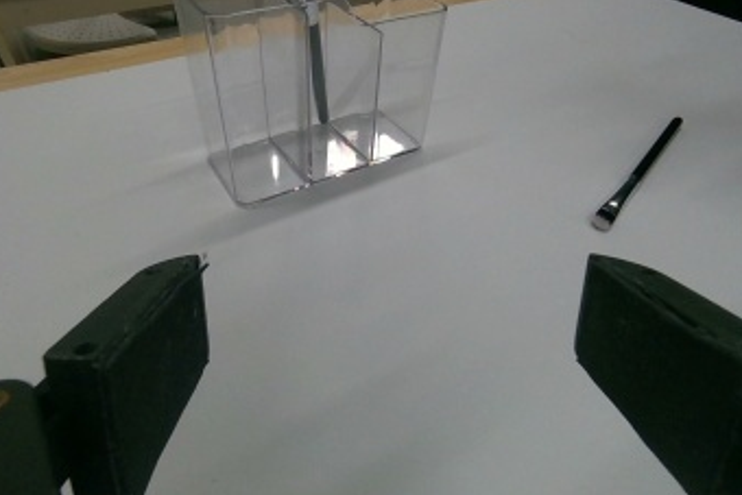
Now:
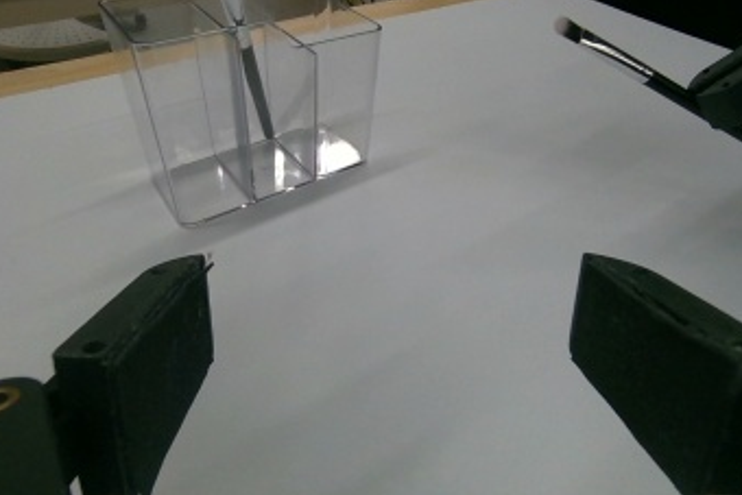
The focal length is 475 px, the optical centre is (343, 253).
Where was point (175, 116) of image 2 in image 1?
[240, 93]
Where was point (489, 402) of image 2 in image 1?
[556, 393]
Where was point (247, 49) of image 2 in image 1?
[314, 26]
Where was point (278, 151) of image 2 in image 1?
[332, 136]
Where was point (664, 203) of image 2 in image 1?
[735, 200]
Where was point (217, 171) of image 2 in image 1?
[271, 154]
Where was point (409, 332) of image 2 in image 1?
[469, 319]
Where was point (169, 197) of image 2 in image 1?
[227, 177]
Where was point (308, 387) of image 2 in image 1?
[368, 369]
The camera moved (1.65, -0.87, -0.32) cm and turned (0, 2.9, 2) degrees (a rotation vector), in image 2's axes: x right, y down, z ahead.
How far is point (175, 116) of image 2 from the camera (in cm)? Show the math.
Same point in image 1: (240, 93)
Lens distortion: small
With the camera's turn undone = (240, 93) rotated by (0, -2.9, -2) degrees = (209, 95)
Shift in x = 209 - 175 = 34 px
Pixels from centre = 209 - 343 = -134 px
Depth = (focal length * move right - pixels from centre * move ahead) / shift = (475 * 1.65 - (-134) * (-0.32)) / 34 = (783.75 - 42.88) / 34 = 740.87 / 34 = 21.8 cm
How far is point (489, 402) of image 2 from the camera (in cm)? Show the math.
Same point in image 1: (556, 393)
Lens distortion: small
With the camera's turn undone = (556, 393) rotated by (0, -2.9, -2) degrees = (532, 383)
Shift in x = 532 - 489 = 43 px
Pixels from centre = 532 - 343 = 189 px
Depth = (focal length * move right - pixels from centre * move ahead) / shift = (475 * 1.65 - 189 * (-0.32)) / 43 = (783.75 - (-60.48)) / 43 = 844.23 / 43 = 19.6 cm
